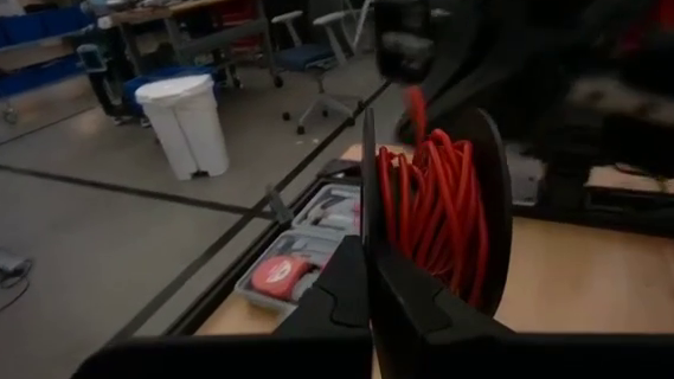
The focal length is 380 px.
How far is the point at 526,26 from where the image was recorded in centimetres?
19.0

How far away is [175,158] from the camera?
2.507 meters

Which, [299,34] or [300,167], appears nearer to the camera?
[300,167]

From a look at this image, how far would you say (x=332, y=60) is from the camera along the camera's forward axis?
281.6 cm

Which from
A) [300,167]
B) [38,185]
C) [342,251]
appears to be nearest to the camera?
[342,251]

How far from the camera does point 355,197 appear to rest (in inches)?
23.49

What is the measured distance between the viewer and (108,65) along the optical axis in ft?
10.914

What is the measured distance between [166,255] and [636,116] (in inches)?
78.98

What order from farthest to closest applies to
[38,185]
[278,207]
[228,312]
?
[38,185] > [278,207] > [228,312]

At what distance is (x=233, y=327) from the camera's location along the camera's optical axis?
0.439 meters

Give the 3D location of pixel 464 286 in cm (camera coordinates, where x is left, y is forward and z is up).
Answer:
(-3.8, 11.3, -2.9)

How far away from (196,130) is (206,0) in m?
1.441

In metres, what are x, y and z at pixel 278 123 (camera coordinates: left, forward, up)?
(0.485, 3.218, 0.549)

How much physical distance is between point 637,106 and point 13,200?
347.8 centimetres

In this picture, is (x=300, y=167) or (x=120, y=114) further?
(x=120, y=114)

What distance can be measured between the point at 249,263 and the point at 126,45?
3.428m

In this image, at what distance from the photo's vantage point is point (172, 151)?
8.125 feet

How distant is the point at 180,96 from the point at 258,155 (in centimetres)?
69.0

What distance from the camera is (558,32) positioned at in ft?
0.588

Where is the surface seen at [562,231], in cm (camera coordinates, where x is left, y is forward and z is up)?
(-29.2, 49.2, -5.5)

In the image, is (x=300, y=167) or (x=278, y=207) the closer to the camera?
(x=278, y=207)

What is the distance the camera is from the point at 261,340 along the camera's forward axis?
0.119 feet

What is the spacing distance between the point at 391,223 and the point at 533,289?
38.3cm
